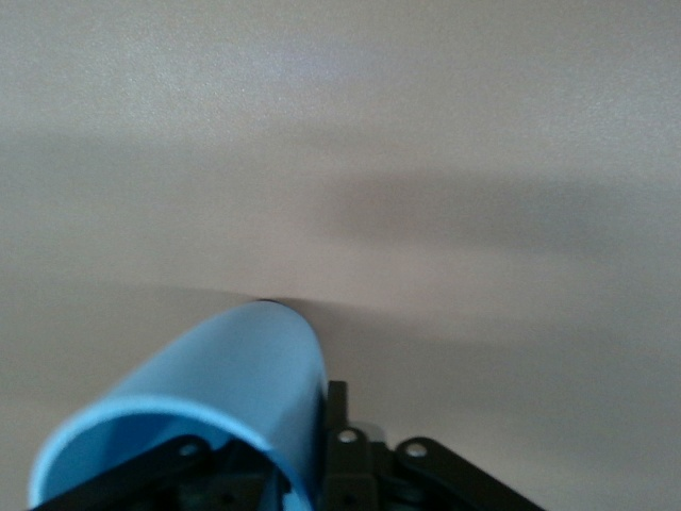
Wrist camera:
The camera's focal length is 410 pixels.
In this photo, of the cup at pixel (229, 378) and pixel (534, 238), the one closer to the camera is the cup at pixel (229, 378).
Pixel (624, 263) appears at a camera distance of seven inches.
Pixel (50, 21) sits seven inches from the camera.
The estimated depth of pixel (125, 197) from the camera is eight inches.
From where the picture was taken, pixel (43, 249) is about eight inches away.
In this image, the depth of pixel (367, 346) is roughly eight inches.
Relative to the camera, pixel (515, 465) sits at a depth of nine inches.
